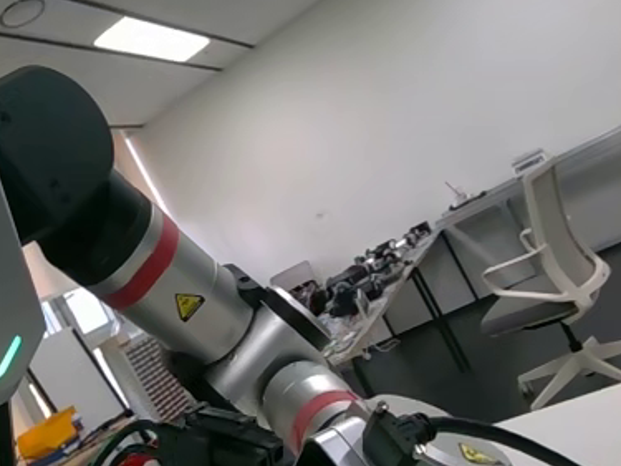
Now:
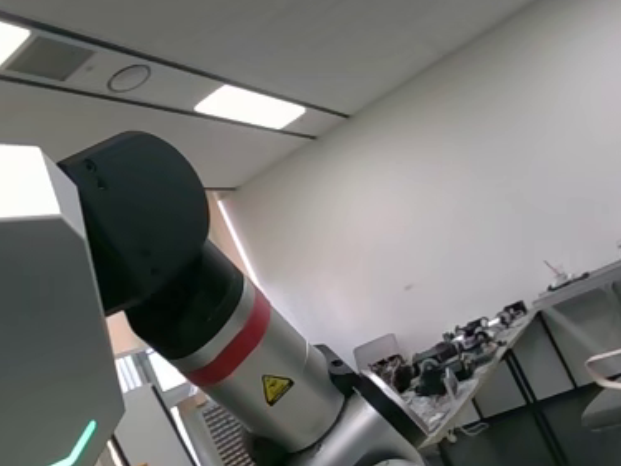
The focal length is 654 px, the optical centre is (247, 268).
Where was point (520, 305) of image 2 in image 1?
[425, 226]
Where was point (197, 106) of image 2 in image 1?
[98, 41]
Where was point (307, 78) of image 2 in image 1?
[208, 8]
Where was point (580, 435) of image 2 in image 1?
[481, 343]
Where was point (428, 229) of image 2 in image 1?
[335, 157]
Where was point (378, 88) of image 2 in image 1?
[280, 16]
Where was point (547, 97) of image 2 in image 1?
[443, 21]
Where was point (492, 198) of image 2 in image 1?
[395, 123]
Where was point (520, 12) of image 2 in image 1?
out of view
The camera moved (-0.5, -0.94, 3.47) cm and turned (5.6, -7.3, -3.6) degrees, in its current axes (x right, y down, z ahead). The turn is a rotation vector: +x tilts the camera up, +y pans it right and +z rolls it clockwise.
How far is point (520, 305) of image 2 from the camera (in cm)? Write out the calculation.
In image 1: (425, 226)
Lens distortion: small
With the camera's turn undone = (425, 226) rotated by (-5.6, 7.3, 3.6) degrees = (518, 304)
Disparity in x = 518 - 520 = -2 px, too small to triangulate
Estimated depth ≈ 444.7 cm
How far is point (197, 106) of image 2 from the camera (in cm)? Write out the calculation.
In image 1: (98, 41)
Lens distortion: small
With the camera's turn undone = (98, 41) rotated by (-5.6, 7.3, 3.6) degrees = (198, 108)
Disparity in y = 108 - 106 = 2 px, too small to triangulate
Estimated depth ≈ 382.0 cm
